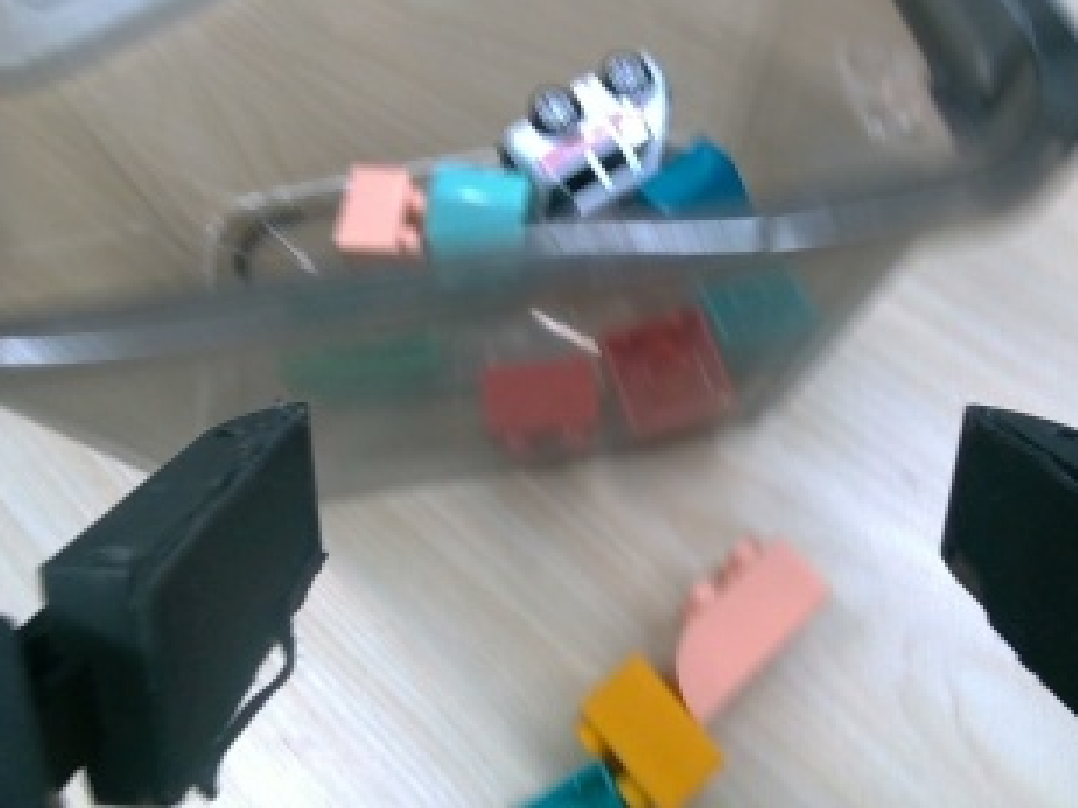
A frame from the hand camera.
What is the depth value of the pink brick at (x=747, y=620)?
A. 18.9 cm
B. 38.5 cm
A. 18.9 cm
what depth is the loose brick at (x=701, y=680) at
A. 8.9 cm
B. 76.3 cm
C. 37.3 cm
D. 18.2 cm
D. 18.2 cm
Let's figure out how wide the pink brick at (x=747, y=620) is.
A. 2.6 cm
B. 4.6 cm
A. 2.6 cm
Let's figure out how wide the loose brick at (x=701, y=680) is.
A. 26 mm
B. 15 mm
A. 26 mm
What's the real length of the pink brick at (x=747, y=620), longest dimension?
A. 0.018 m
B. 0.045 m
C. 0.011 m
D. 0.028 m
B. 0.045 m
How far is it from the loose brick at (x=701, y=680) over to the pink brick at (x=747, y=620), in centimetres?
1.9 cm
